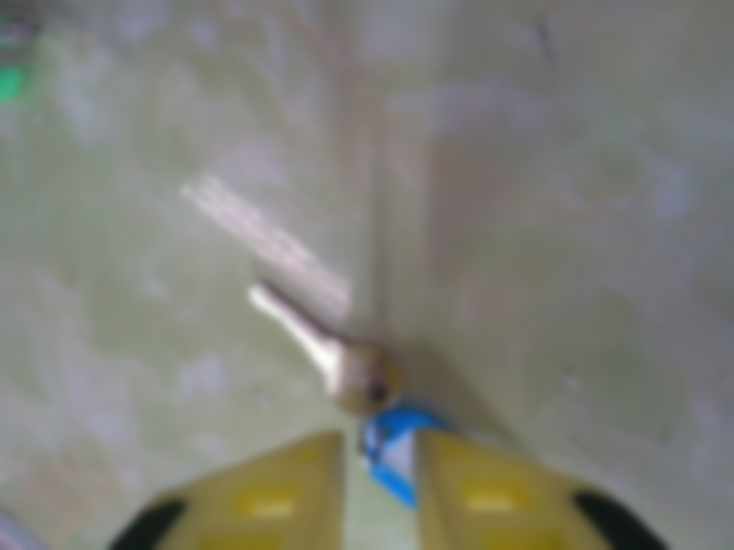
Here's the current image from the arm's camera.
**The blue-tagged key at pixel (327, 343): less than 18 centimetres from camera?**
yes

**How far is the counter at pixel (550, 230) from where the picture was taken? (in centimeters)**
8.4 centimetres

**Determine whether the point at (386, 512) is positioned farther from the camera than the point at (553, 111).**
yes

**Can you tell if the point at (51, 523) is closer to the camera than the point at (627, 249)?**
no

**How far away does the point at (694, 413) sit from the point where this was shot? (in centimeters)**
8.7 centimetres

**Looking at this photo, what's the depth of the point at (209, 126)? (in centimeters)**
9.6 centimetres

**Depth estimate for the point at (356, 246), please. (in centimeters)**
9.5 centimetres

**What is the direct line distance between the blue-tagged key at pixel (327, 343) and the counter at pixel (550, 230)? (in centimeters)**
5.4 centimetres

